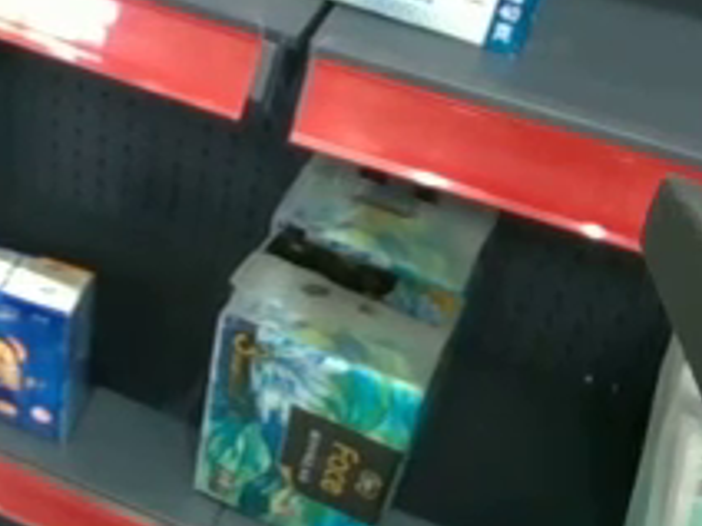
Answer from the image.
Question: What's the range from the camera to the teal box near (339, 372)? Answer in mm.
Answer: Approx. 660 millimeters.

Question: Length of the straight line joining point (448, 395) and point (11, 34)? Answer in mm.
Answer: Approx. 525 millimeters.

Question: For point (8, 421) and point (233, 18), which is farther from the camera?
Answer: Point (8, 421).

